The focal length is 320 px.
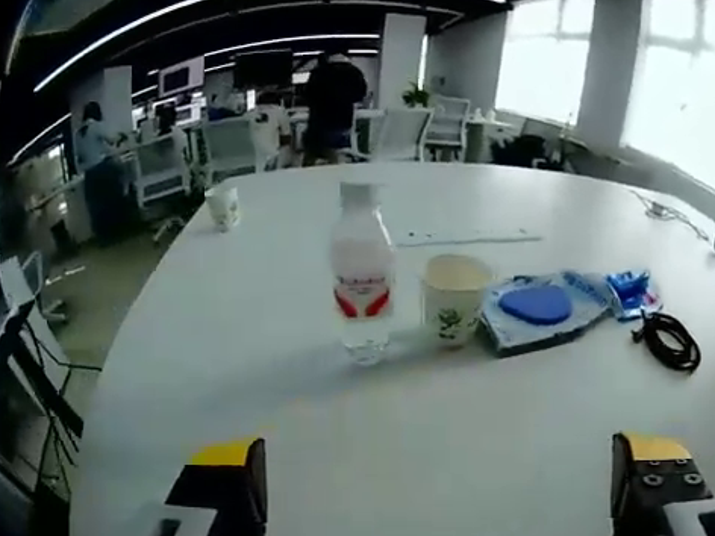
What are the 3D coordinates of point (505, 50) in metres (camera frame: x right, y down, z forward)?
(1.826, -3.169, 3.416)

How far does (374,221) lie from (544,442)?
23.7cm

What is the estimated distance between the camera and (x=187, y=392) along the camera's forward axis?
11.26 inches

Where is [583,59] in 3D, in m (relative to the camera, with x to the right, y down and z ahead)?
(2.137, -2.314, 2.193)

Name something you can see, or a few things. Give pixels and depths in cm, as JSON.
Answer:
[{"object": "large white round table", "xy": [414, 447], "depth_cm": 22.8}, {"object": "blue disc", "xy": [535, 309], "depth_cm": 34.6}]

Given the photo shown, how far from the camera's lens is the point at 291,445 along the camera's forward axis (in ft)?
0.78

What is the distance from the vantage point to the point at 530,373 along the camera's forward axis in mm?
280

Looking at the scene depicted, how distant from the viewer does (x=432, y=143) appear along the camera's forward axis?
10.271 ft

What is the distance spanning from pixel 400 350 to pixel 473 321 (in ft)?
0.27

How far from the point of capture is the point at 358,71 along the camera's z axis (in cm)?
225.4

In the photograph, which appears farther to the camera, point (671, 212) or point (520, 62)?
point (520, 62)

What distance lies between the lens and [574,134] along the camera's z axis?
253.3 centimetres

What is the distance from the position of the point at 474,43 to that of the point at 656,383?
5.63 meters

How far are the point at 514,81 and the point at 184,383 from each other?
15.142ft

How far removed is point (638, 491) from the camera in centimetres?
4.3

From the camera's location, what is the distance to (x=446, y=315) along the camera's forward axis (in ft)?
0.98

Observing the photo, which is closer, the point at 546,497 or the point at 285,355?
the point at 546,497

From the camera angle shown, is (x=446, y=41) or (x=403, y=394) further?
(x=446, y=41)
